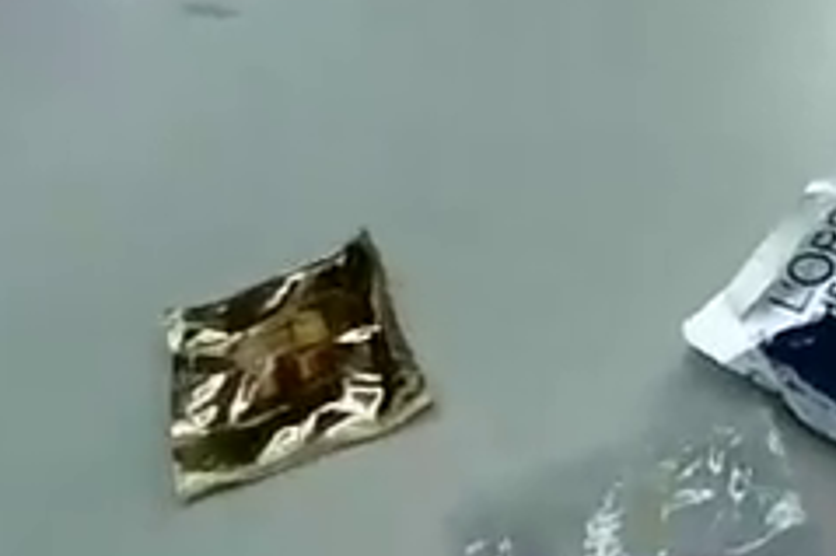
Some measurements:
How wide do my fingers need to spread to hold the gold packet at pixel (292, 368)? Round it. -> 6 centimeters
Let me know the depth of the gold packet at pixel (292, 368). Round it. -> 18 centimeters
